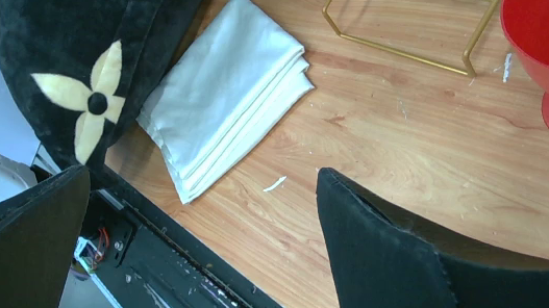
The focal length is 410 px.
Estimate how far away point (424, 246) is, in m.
0.078
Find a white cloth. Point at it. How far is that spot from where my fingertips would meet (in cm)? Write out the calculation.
Where the fingertips would meet: at (201, 177), depth ≈ 14.9 cm
White cloth: at (239, 77), depth ≈ 52.4 cm
Ahead = object depth - fingertip depth = 52.4 - 14.9 = 37.5 cm
Right of the fingertips ≈ 3.3 cm
Down from the fingertips ≈ -8.0 cm
Total distance = √(ahead² + right² + down²) = √(37.5² + 3.3² + (-8.0)²) = 38.5 cm
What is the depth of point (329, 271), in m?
0.398
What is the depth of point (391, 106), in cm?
39.9
